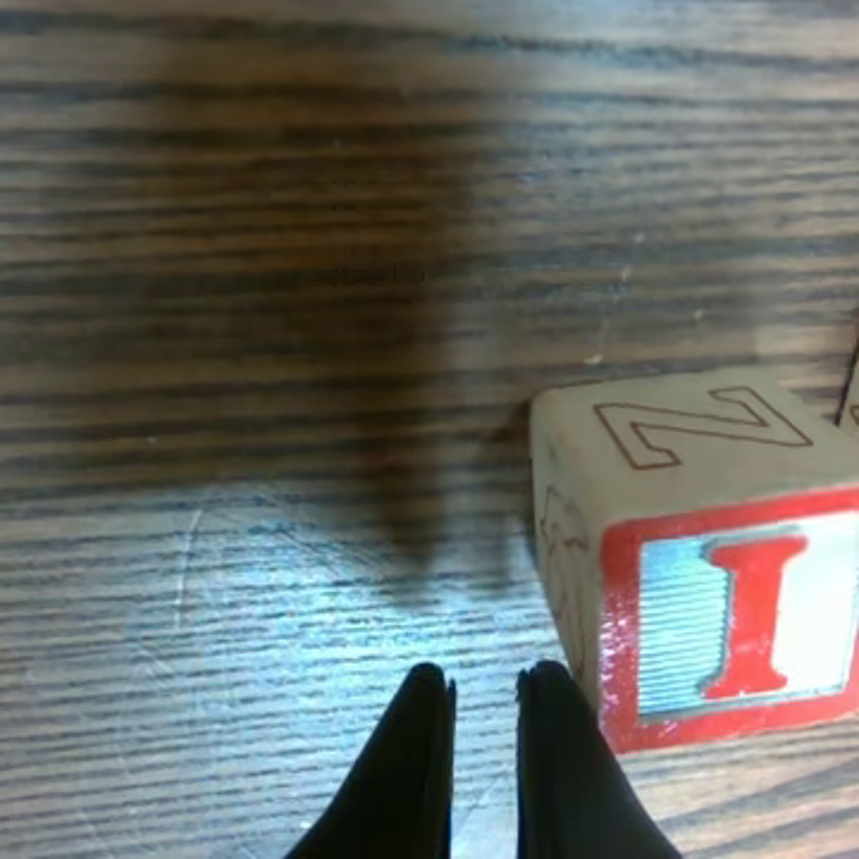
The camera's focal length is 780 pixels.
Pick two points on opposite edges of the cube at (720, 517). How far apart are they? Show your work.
Real size ≈ 4.0 cm
Opposite edges: (704, 374), (744, 732)
Apparent size = √((744 - 704)² + (732 - 374)²) = 360 px
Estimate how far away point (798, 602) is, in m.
0.076
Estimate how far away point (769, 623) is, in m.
0.076
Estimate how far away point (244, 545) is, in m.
0.099
